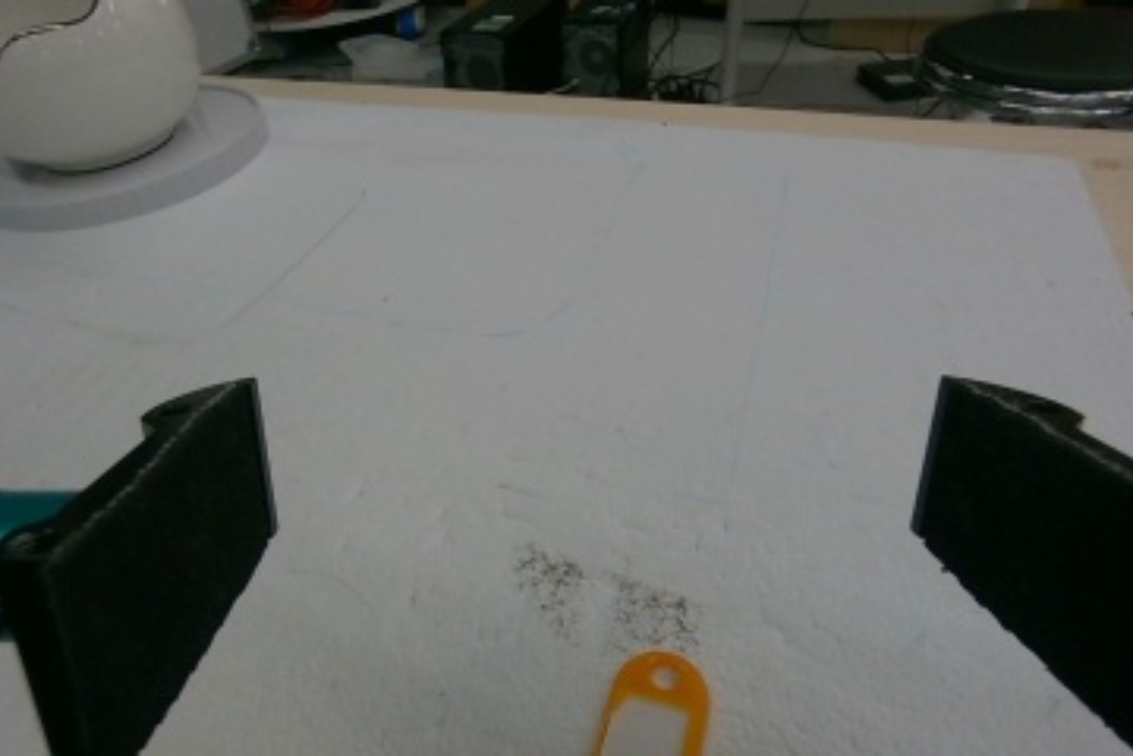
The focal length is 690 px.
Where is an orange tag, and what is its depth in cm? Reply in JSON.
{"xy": [656, 716], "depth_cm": 15.2}
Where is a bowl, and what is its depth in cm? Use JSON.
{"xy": [61, 77], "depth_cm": 31.9}
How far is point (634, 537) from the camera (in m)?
0.190
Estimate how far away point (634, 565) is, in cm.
18.3
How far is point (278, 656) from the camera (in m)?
0.173
